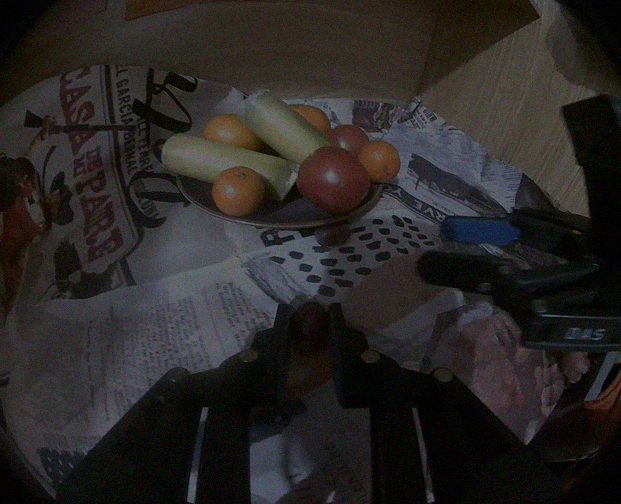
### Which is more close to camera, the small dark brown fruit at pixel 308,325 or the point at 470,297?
the small dark brown fruit at pixel 308,325

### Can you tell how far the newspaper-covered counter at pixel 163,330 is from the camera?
4.4 in

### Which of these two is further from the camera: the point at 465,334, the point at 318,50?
the point at 318,50

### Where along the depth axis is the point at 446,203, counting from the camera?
9.3 in

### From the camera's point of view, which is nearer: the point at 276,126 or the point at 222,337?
the point at 222,337

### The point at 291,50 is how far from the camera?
10.3 in

